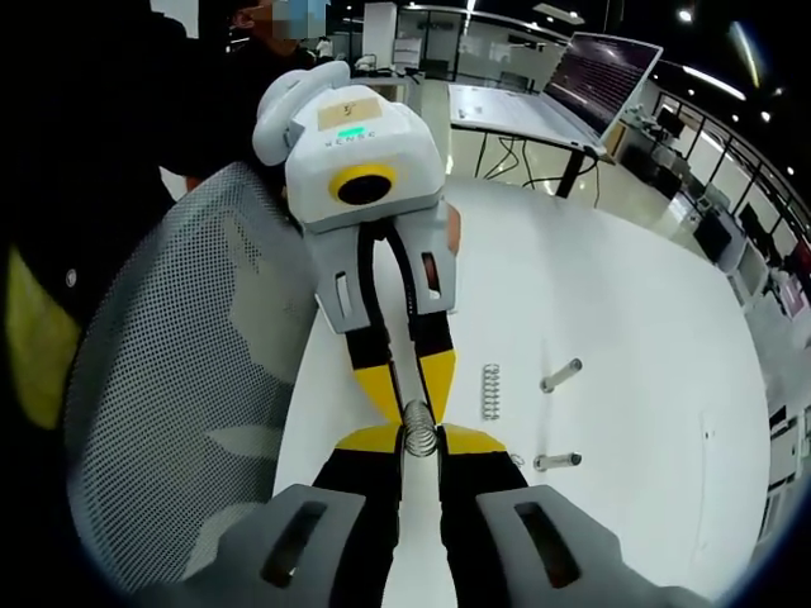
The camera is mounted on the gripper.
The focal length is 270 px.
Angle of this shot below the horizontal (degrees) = 55
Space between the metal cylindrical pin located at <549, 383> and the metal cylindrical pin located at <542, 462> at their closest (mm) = 62
